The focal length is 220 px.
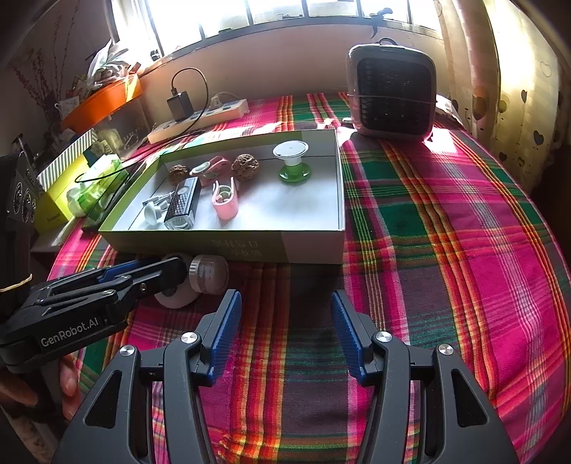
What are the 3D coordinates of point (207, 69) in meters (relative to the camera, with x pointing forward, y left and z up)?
(0.435, 0.207, 0.460)

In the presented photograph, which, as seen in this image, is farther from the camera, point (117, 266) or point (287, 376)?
point (117, 266)

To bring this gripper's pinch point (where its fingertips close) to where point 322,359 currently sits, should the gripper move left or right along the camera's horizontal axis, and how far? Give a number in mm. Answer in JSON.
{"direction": "right", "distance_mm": 21}

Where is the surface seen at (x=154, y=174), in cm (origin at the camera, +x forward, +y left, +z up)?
(25.4, 17.7, 8.9)

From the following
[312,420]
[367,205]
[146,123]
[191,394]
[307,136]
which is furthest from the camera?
[146,123]

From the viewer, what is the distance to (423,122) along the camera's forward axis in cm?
20.5

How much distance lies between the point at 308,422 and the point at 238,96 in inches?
25.70

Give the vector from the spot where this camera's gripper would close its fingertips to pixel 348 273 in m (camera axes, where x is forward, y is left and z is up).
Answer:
(0.014, -0.042, 0.013)

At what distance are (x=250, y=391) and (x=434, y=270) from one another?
14.6cm

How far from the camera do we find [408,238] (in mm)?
152

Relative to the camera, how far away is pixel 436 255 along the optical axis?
13.8cm

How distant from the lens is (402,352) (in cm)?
6.4

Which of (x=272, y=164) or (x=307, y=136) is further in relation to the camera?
(x=272, y=164)

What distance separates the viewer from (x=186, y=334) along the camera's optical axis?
7.6 centimetres

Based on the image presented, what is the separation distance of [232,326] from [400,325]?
0.321ft

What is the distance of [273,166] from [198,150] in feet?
0.338

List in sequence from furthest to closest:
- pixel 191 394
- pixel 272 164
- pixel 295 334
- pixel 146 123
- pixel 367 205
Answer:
pixel 146 123, pixel 272 164, pixel 367 205, pixel 295 334, pixel 191 394

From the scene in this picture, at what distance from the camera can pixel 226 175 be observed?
0.801ft

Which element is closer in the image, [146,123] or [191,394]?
[191,394]

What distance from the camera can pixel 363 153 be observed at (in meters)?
0.236

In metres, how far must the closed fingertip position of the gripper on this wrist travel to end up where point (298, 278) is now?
0.023

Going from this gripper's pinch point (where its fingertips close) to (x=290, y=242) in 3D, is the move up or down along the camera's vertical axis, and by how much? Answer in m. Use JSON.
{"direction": "up", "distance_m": 0.035}

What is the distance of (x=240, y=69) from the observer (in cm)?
44.0

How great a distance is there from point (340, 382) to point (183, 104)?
1.791ft

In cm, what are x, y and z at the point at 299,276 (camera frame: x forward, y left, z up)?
(14.9, -1.1, -2.5)

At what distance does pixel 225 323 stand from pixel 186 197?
145mm

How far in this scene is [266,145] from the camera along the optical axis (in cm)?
23.4
